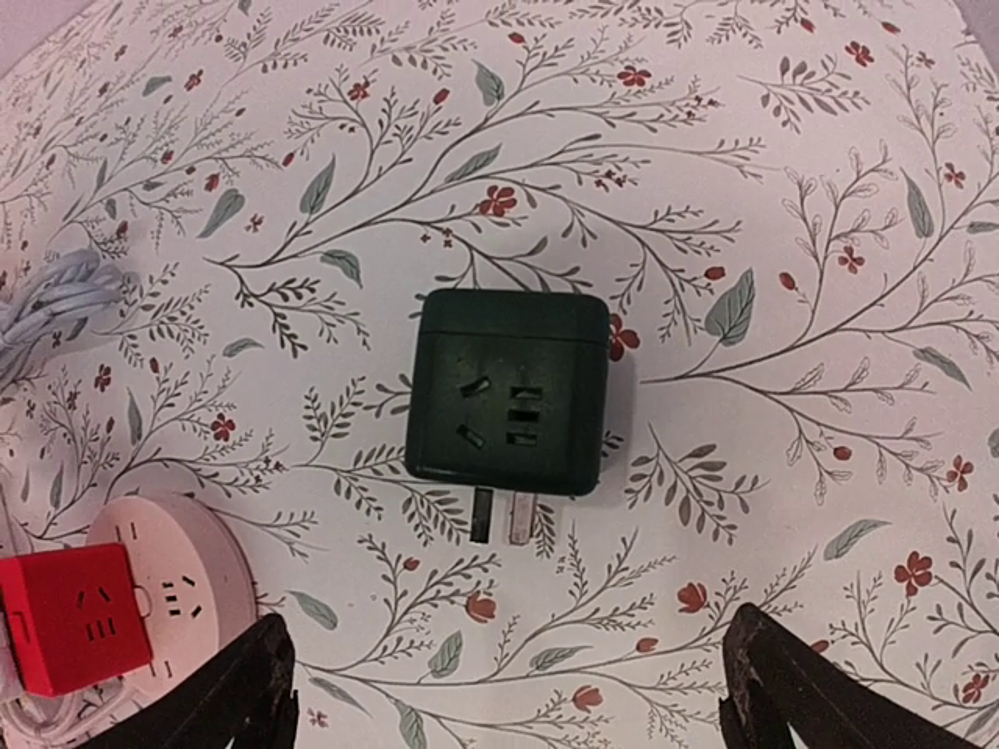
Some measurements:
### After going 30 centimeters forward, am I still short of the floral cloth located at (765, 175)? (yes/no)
No

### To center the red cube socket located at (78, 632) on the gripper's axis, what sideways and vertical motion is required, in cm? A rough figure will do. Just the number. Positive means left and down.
[17, 7]

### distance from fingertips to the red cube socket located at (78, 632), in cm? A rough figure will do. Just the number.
19

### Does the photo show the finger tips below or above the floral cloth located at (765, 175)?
Below

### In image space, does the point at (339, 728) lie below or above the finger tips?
Below

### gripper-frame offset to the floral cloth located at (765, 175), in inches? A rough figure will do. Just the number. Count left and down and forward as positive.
[-4, -3, 6]

